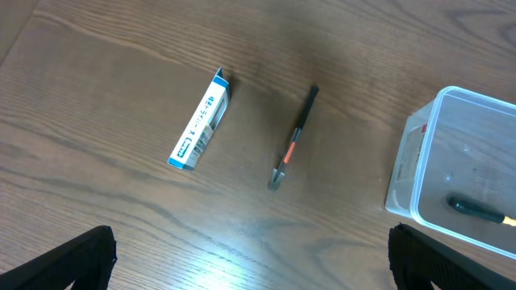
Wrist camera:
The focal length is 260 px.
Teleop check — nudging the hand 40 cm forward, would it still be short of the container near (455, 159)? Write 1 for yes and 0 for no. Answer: 0
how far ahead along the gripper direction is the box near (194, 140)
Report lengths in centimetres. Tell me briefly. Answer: Close to 24.0 cm.
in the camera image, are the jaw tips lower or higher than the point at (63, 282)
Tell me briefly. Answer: In the camera image, the jaw tips appear higher than the point at (63, 282).
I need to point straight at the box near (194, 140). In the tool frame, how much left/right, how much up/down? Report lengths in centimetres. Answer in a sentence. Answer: The alignment correction needed for the box near (194, 140) in the gripper's own frame is 8.5 cm to the left and 7.3 cm down.
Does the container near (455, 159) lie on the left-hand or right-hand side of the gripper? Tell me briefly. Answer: Hmm, right.
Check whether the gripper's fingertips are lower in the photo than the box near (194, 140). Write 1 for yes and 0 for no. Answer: 1.
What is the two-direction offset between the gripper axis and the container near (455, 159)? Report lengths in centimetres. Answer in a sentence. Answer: In the end effector's frame, pointing the fingers straight at the container near (455, 159) calls for a shift of 31.4 cm to the right and 13.1 cm down.
